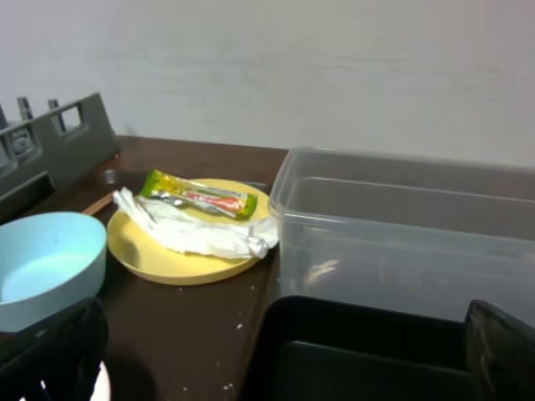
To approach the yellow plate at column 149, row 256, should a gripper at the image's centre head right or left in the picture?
left
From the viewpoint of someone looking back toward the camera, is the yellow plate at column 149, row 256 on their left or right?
right
